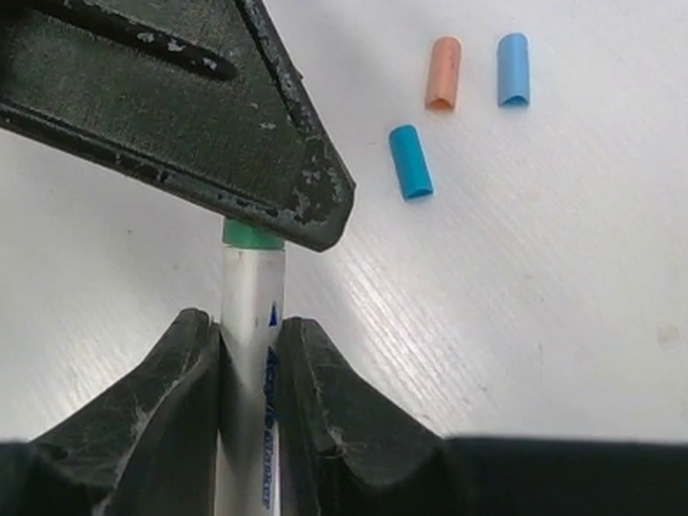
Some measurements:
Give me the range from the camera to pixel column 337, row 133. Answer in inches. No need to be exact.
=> 12 in.
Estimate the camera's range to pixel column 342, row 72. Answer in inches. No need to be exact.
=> 12 in.
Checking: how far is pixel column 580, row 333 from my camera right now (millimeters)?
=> 283 mm.
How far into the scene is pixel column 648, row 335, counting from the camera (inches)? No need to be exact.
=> 11 in.
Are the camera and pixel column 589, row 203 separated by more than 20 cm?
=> Yes.
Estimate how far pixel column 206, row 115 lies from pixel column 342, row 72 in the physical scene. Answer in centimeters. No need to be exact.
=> 20 cm.
